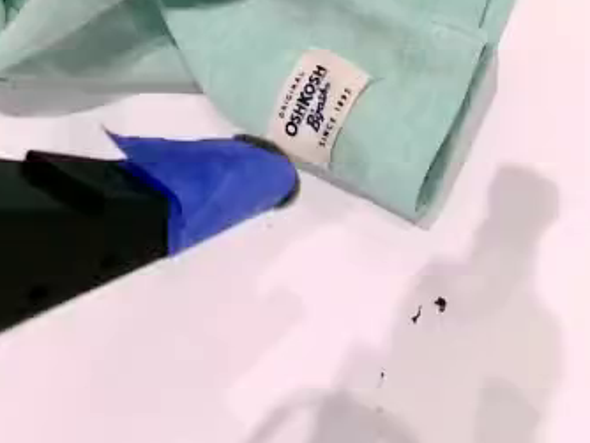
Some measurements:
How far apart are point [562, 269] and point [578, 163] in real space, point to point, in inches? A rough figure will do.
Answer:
1 in
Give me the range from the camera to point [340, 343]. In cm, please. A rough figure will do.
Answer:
21 cm
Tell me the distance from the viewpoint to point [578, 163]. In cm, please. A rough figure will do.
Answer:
17 cm
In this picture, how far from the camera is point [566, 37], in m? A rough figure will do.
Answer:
0.17 m
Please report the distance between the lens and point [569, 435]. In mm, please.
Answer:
167 mm
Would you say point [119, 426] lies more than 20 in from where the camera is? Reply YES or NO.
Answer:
NO
